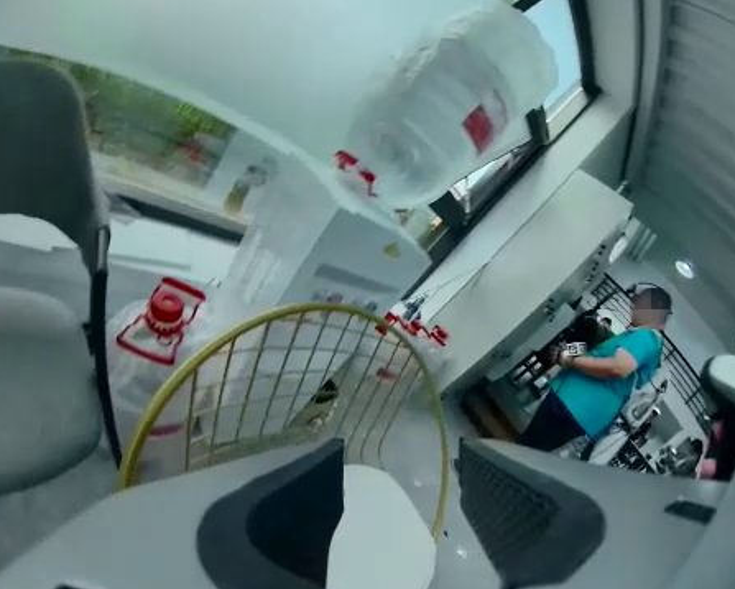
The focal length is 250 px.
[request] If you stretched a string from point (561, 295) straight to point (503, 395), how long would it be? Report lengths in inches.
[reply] around 54.7 inches
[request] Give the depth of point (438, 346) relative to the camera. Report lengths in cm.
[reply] around 129.0 centimeters
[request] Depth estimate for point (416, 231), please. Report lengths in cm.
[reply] around 161.5 centimeters
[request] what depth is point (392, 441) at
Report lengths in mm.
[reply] around 1233 millimeters
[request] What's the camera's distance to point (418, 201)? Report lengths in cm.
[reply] around 49.2 centimeters
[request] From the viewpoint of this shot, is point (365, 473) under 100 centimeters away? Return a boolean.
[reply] true
